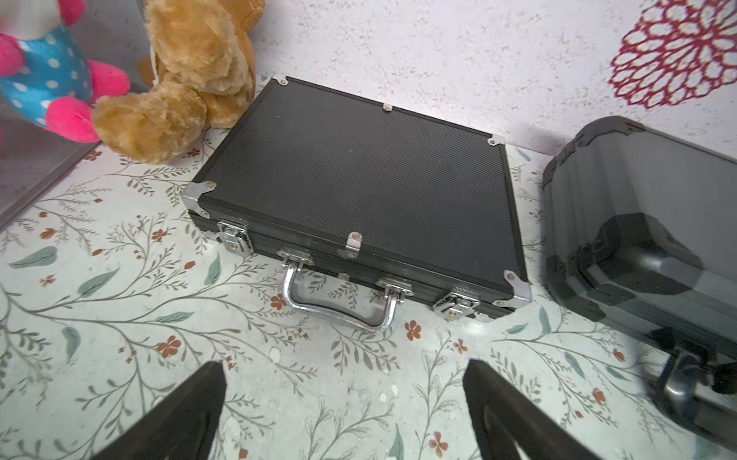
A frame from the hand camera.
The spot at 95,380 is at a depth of 18.9 centimeters.
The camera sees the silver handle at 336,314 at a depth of 22.6 centimeters.
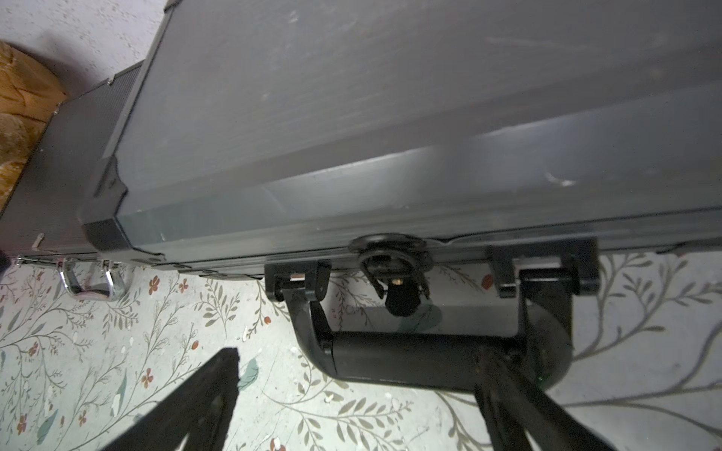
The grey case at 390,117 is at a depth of 8.1 centimeters.
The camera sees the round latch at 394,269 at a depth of 10.9 centimeters.
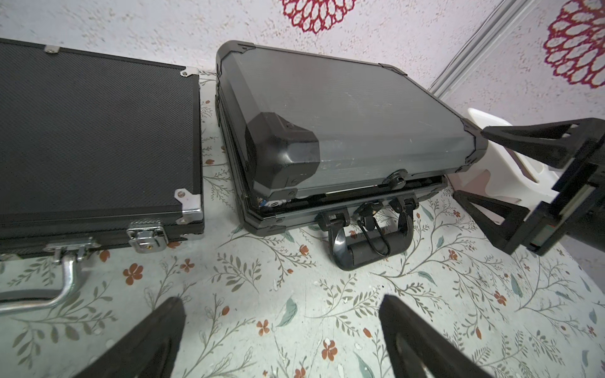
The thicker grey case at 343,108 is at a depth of 20.7 centimeters.
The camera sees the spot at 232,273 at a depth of 21.2 centimeters.
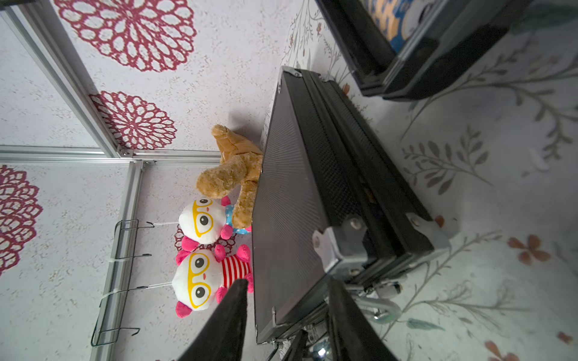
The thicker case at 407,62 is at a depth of 9.2 centimeters.
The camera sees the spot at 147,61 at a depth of 41.5 centimeters.
